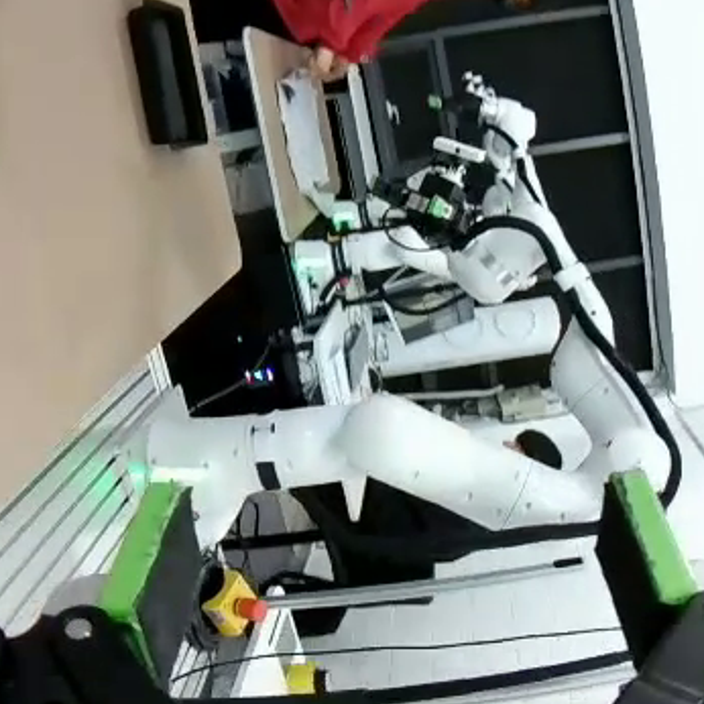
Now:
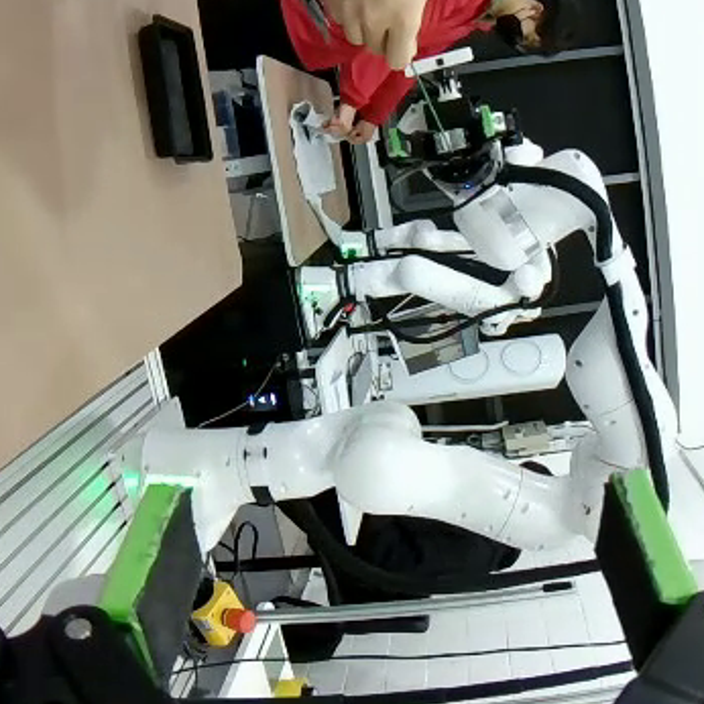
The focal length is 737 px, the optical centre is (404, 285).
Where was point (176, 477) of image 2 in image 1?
[182, 469]
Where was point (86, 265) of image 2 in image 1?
[85, 264]
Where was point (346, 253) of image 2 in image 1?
[339, 225]
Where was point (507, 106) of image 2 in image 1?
[494, 69]
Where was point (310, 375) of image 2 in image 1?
[306, 348]
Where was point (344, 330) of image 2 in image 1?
[340, 303]
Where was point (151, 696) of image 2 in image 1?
on the gripper
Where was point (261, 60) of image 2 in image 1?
[247, 31]
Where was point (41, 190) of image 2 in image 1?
[36, 190]
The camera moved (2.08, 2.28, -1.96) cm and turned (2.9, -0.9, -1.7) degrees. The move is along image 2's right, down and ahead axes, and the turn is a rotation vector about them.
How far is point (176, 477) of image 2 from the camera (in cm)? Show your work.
Match in image 1: (182, 469)
Lens distortion: too large to triangulate
Depth by eye ≈ 95.7 cm
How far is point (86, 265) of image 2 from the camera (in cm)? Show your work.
Match in image 1: (85, 264)
Lens distortion: too large to triangulate
Depth by eye ≈ 65.6 cm
